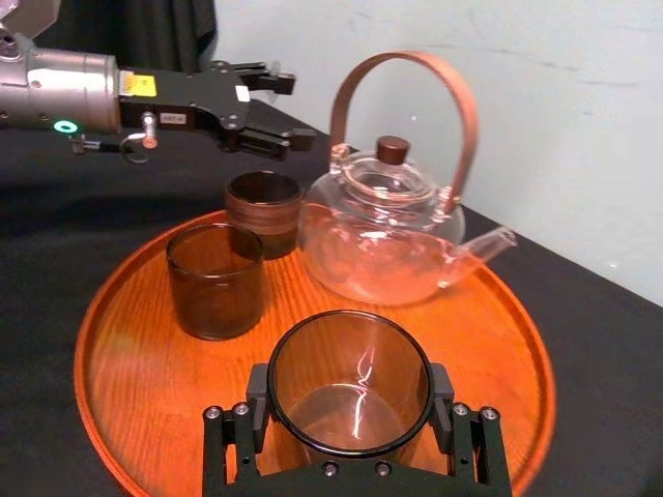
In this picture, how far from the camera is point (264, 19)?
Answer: 74.1 cm
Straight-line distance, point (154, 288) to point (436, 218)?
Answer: 23.0 cm
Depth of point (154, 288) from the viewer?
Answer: 32.8 cm
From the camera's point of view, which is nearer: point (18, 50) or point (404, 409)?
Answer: Point (404, 409)
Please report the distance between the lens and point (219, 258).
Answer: 32.6 cm
